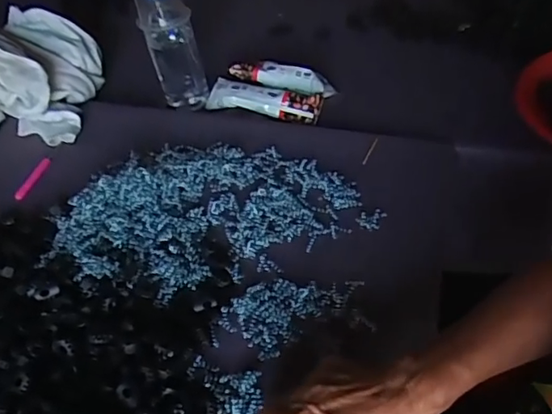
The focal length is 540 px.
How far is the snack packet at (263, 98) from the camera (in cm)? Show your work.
Edge pixels: (210, 93), (320, 109)
Real size: about 14.5 cm
Size in pixels = sqrt((320 - 210)^2 + (109 - 93)^2) = 111 px
Distance = focal length * real size / size in pixels = 540 * 14.5 / 111 = 70.5 cm
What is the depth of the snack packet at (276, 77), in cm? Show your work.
Edge pixels: (229, 67), (335, 89)
Real size: about 14.3 cm
Size in pixels = sqrt((335 - 229)^2 + (89 - 67)^2) = 108 px
Distance = focal length * real size / size in pixels = 540 * 14.3 / 108 = 71.5 cm
